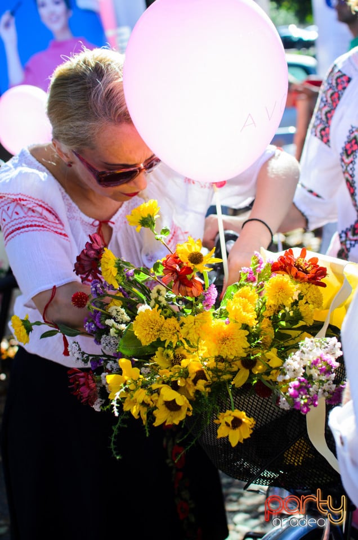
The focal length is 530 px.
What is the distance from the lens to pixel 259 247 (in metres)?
1.52

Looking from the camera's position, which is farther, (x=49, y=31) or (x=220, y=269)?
(x=49, y=31)

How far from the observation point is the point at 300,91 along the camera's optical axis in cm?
440

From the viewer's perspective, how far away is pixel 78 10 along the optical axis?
172 inches

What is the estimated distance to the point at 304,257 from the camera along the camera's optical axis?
110 centimetres

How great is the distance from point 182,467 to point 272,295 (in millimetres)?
1026

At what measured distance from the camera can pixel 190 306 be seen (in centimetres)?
113

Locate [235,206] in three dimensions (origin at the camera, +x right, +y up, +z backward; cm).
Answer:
(20, 22, -187)

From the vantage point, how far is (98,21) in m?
4.46

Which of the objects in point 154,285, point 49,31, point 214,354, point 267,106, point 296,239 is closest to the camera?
point 214,354

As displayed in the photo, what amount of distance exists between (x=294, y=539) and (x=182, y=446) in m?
0.56

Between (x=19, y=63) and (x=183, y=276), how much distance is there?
12.7 ft

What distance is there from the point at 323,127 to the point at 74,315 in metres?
1.20

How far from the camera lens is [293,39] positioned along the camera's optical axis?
1280cm

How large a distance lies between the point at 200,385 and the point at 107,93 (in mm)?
793

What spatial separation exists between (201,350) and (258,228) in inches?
25.5

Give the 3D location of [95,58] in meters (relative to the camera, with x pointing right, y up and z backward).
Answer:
(-0.22, 0.55, -1.40)

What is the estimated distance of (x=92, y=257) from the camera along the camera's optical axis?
1.12 m

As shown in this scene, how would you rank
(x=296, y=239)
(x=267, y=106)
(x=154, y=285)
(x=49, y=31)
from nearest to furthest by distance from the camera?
(x=267, y=106) < (x=154, y=285) < (x=49, y=31) < (x=296, y=239)

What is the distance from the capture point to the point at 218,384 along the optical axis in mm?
1003

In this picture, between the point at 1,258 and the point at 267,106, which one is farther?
the point at 1,258

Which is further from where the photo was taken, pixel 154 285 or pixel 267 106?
pixel 154 285

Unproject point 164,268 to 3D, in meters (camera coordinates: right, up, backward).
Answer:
(-0.03, 0.00, -1.03)
